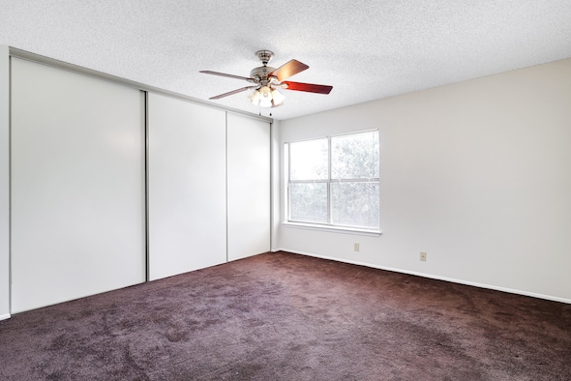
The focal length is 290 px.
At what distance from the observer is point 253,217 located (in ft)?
16.9

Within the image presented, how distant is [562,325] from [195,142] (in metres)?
4.45

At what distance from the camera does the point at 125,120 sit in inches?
141

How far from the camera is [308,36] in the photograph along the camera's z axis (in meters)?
2.52

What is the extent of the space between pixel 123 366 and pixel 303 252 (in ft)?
11.7

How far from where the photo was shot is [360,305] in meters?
3.02

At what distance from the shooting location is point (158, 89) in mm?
3801

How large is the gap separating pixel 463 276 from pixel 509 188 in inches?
46.0

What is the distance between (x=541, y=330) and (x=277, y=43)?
10.8ft

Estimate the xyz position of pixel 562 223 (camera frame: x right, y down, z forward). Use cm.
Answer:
(282, 34, 304)

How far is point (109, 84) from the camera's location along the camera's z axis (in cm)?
343

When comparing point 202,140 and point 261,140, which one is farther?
point 261,140

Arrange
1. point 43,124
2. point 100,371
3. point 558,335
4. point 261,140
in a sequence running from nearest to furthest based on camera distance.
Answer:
point 100,371 → point 558,335 → point 43,124 → point 261,140

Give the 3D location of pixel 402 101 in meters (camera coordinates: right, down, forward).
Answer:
(1.62, -1.24, 4.11)

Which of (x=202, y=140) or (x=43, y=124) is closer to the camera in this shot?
(x=43, y=124)

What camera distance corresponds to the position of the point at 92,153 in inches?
129

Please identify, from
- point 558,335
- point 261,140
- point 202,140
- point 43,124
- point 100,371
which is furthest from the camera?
point 261,140

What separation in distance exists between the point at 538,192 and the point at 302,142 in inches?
133

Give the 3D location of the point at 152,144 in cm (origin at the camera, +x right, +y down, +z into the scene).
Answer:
(-173, -60, 380)

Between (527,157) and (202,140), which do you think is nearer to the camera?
(527,157)

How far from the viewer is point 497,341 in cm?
228

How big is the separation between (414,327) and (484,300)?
114 centimetres

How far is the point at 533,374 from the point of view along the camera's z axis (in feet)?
6.17
